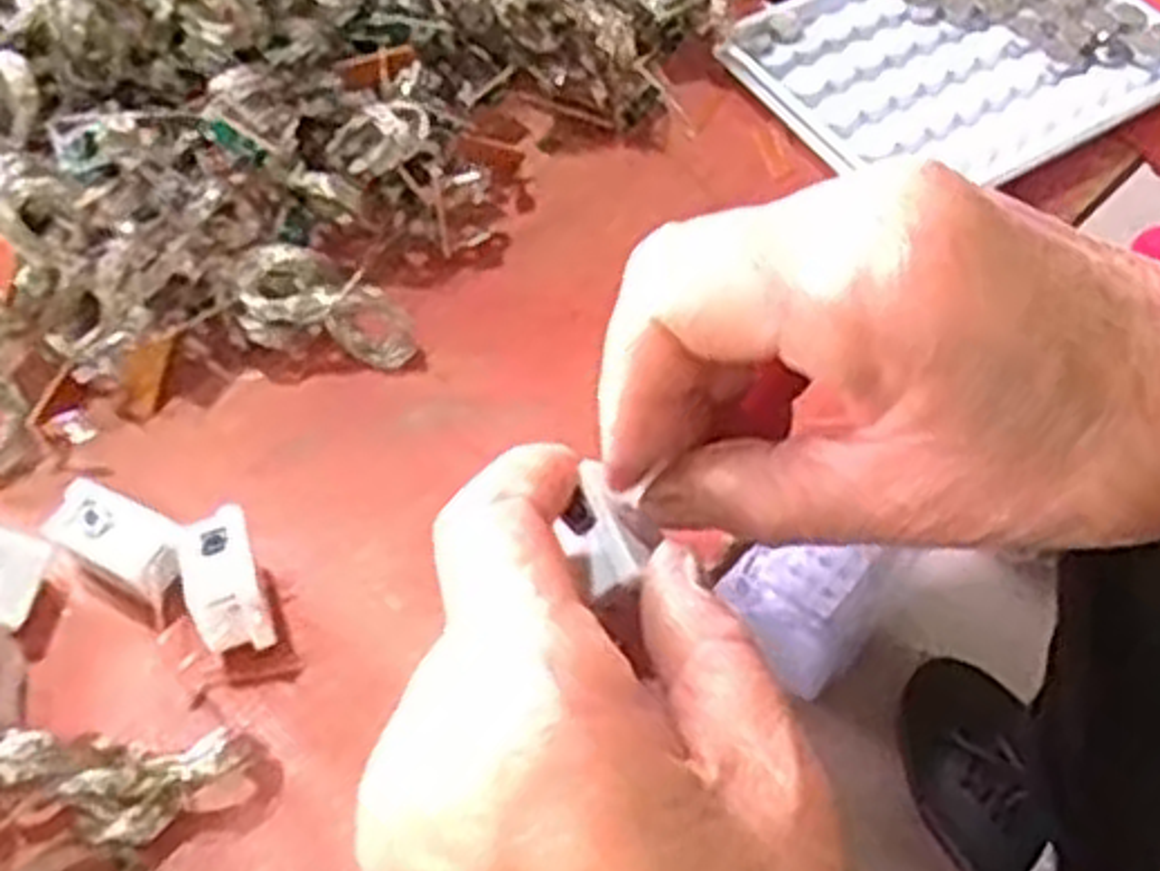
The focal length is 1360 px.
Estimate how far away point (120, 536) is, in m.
0.286
